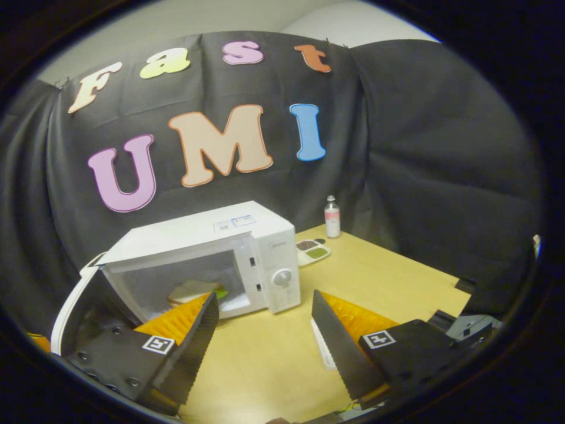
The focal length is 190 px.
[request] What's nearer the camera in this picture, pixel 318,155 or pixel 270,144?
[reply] Pixel 270,144 is closest.
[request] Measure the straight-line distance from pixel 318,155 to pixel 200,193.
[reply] Around 0.535 m, point to point.
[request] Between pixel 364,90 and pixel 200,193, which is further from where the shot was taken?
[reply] The farther one is pixel 364,90.
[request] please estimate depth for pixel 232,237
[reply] Pixel 232,237 sits about 0.324 m away.
